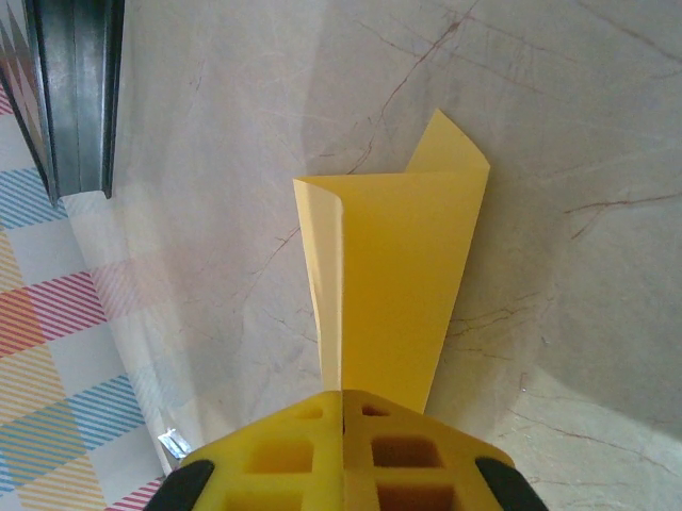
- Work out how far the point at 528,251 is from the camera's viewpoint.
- 88 mm
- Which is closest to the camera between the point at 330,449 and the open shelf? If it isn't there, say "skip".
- skip
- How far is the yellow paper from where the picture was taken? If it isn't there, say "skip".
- 100 mm
